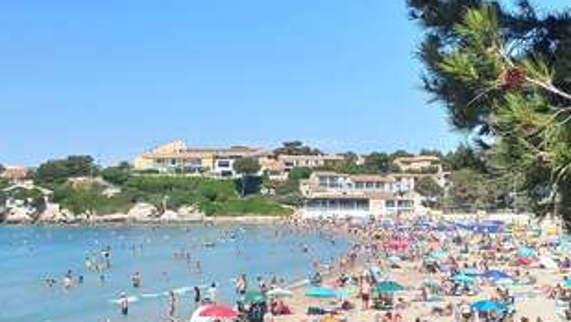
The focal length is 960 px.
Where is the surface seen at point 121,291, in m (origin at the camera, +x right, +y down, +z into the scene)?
(-8.10, 6.41, 46.94)

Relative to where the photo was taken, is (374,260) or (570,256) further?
(374,260)

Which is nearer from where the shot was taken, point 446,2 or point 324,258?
point 446,2

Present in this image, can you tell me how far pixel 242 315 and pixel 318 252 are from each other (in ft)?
135

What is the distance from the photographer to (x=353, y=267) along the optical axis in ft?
189

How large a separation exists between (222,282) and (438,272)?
11.4 metres

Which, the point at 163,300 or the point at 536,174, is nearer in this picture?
the point at 536,174

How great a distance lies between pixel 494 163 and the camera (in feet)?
18.2

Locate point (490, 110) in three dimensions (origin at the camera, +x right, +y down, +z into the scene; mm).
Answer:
(1221, -303, 5729)

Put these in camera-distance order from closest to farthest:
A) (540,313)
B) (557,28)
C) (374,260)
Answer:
(557,28), (540,313), (374,260)

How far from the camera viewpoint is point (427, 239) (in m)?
77.1

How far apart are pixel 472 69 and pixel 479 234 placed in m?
76.1

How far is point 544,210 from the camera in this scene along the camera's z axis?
6251mm

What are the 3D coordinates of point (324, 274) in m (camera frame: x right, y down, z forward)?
(2.14, 6.29, 53.12)

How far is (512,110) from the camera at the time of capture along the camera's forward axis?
495 centimetres

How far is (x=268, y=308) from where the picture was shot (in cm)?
3352

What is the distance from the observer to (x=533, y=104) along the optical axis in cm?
509

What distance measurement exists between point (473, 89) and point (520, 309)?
94.7ft

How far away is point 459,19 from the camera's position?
610cm

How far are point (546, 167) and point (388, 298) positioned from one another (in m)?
29.7

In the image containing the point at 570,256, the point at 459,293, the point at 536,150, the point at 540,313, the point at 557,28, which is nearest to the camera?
the point at 536,150

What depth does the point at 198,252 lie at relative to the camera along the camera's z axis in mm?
76154

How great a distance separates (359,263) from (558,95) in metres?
55.3
